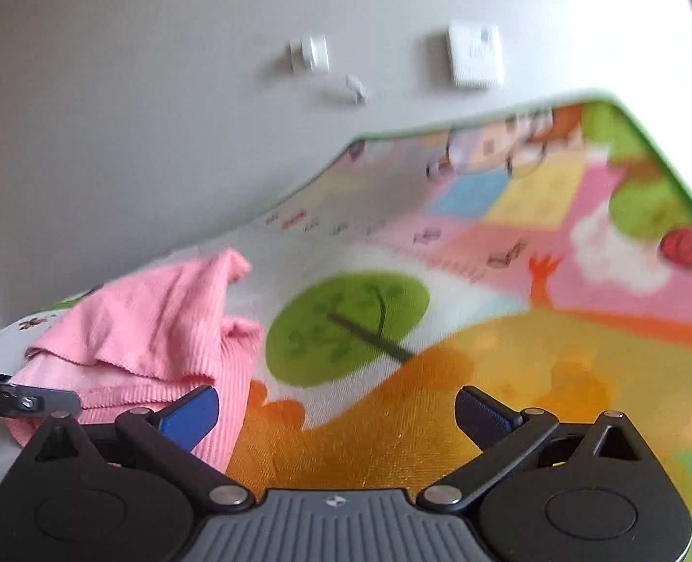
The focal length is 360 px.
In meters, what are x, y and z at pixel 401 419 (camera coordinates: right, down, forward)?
(0.028, 0.068, 0.169)

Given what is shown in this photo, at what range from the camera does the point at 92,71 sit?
2.315ft

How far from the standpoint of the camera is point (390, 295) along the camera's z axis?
28.2cm

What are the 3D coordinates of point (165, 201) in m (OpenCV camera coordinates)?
(-0.467, -0.214, 0.843)

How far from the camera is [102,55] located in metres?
0.691

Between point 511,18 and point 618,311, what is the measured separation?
91.9 cm

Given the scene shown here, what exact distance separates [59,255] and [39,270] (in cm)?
12.8

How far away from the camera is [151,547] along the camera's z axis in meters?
0.035

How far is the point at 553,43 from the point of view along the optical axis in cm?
69.5

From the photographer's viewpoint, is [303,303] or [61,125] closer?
[303,303]

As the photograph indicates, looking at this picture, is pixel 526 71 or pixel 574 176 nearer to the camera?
pixel 574 176

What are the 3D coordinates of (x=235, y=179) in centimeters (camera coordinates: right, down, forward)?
(-26.9, -25.3, 83.9)

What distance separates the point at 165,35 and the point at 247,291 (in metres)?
0.792

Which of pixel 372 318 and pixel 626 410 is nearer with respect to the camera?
pixel 626 410

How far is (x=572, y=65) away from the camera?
2.342 ft

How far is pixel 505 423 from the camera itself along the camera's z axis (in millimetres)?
91

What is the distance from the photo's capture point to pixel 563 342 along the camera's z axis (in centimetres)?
16.4

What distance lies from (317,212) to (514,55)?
66.7cm

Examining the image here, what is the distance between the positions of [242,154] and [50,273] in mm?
760

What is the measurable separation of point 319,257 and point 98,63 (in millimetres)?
923

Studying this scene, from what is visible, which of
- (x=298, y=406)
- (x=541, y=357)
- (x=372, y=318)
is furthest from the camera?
(x=372, y=318)

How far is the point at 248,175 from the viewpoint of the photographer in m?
0.837

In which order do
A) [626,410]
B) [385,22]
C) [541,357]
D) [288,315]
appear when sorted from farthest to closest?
[385,22] > [288,315] > [541,357] > [626,410]
